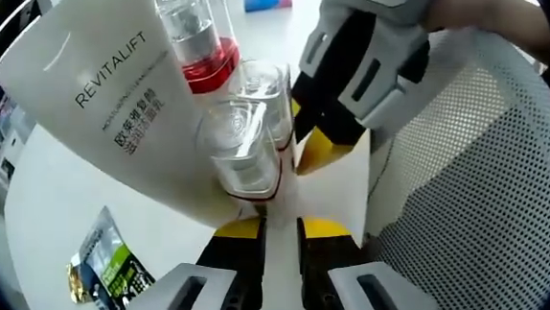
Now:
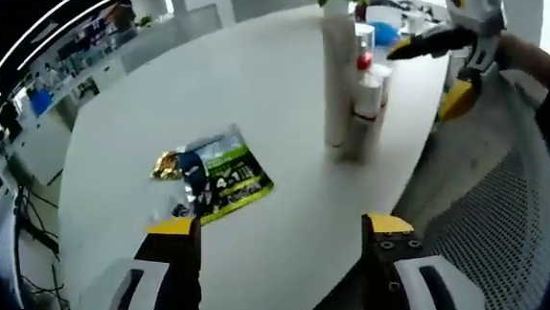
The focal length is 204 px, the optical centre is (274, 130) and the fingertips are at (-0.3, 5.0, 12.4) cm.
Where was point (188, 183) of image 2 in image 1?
[104, 305]
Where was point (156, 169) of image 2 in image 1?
[73, 290]
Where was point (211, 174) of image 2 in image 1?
[112, 293]
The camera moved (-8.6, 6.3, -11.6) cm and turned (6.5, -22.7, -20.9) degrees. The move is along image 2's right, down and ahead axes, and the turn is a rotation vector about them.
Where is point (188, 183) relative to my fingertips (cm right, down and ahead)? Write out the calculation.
Same point in image 1: (104, 305)
Lens distortion: too large to triangulate
Depth by eye ~ 27.4 cm
Right of the camera ~ -12.6 cm
Down from the camera ~ 7.8 cm
Offset = (right, down, depth) - fingertips = (-12.6, 7.8, 27.4) - (-0.3, 5.0, 12.4) = (-12.3, 2.8, 15.0) cm
Would the fingertips close on that exact spot? no
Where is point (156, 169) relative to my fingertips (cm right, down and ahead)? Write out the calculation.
Same point in image 1: (73, 290)
Lens distortion: too large to triangulate
Depth by eye ~ 30.3 cm
Right of the camera ~ -20.3 cm
Down from the camera ~ 6.7 cm
Offset = (right, down, depth) - fingertips = (-20.3, 6.7, 30.3) - (-0.3, 5.0, 12.4) = (-20.0, 1.7, 17.9) cm
Would the fingertips close on that exact spot? no
